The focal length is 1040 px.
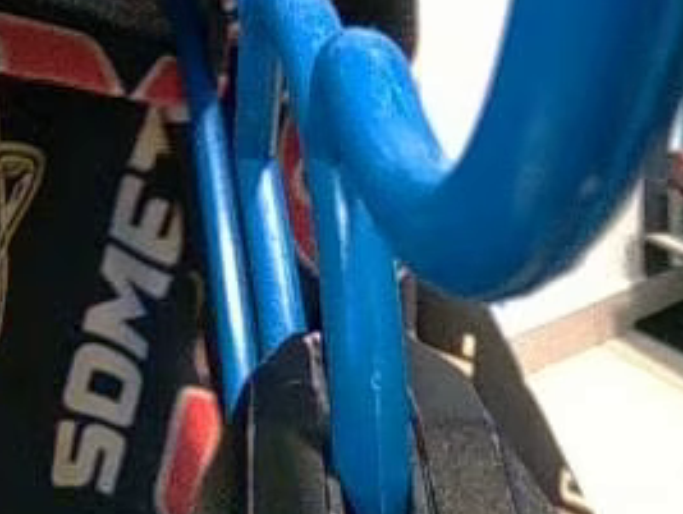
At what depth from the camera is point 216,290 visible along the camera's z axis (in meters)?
0.125

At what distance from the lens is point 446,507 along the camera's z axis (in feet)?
0.246

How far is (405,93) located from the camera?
79 mm

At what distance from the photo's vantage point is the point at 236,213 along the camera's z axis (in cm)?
12.9

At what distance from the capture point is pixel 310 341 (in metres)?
0.090

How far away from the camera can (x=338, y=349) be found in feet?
0.268

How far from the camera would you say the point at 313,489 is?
0.250ft

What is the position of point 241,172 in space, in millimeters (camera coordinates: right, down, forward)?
(-13, -11, 131)

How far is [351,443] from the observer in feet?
0.256

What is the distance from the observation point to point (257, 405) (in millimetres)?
84
